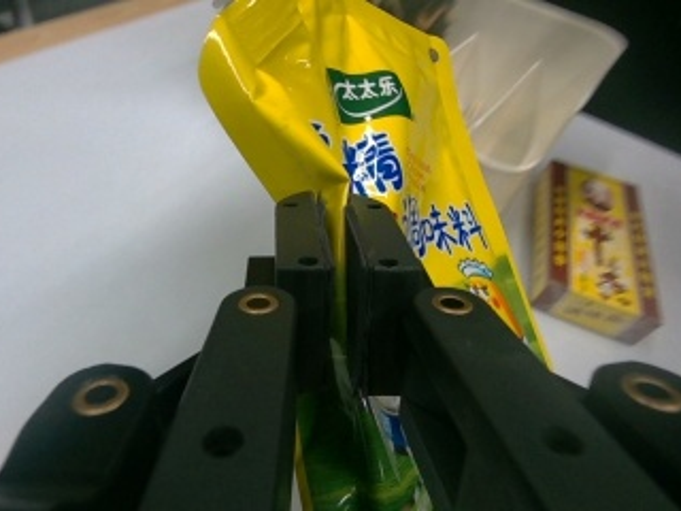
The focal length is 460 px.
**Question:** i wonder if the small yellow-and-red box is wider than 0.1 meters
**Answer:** no

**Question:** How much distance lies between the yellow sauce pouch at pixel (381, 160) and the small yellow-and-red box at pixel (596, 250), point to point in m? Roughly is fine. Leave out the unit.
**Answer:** 0.20

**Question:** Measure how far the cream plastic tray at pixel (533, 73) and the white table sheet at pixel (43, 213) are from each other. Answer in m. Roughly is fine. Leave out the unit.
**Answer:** 0.32

